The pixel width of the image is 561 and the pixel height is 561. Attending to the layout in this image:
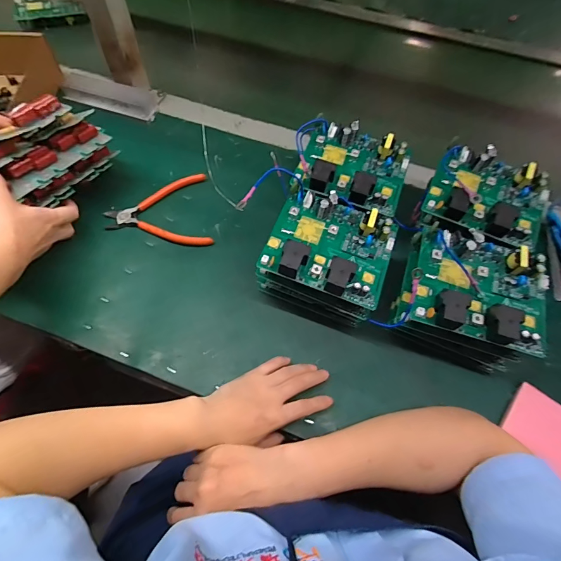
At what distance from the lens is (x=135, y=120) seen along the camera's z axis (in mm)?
562

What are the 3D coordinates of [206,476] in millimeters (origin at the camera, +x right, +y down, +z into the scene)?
(-64, 170, 305)

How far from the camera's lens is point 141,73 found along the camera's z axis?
22.62 inches

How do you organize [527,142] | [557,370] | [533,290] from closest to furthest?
1. [533,290]
2. [557,370]
3. [527,142]

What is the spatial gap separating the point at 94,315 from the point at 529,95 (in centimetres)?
97.7

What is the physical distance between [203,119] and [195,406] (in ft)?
1.489

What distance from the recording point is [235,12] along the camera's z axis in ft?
2.692

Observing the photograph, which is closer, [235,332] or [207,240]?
[235,332]

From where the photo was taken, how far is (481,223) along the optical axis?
0.409 m

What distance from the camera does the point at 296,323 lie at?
16.52 inches

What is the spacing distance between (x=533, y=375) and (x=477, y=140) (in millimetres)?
877

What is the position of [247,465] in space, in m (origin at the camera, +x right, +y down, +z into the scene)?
(-0.028, 0.160, 0.304)

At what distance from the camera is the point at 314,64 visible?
2.469 ft

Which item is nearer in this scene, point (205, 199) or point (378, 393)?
point (378, 393)

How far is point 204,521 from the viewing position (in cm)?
24.3

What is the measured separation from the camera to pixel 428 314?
341 mm

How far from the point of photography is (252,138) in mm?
574

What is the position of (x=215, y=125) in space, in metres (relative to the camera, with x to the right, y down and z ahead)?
(-0.106, -0.255, 0.576)

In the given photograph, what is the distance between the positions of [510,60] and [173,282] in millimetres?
950

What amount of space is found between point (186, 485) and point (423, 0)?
115.1 cm

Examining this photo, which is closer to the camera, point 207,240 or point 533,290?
point 533,290

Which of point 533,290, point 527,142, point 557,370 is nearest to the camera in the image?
point 533,290

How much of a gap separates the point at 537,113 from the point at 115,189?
0.872 metres
